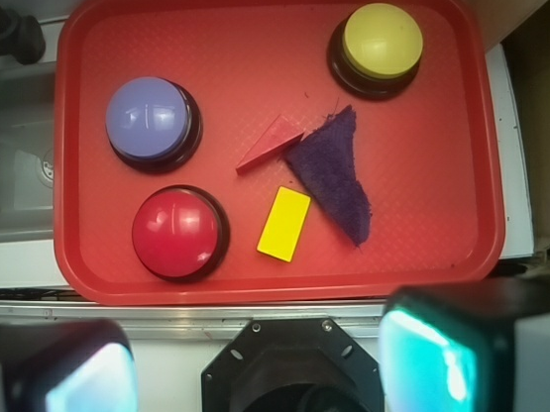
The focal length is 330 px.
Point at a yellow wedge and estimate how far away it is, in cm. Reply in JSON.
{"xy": [284, 224], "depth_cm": 28.5}
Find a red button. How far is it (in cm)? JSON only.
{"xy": [177, 233], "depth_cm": 26.3}
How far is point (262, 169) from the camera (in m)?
0.300
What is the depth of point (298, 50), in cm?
31.0
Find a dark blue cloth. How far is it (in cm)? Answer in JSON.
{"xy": [335, 172], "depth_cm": 28.5}
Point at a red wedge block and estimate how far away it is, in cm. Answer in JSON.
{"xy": [270, 145], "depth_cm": 27.6}
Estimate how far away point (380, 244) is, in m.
0.297
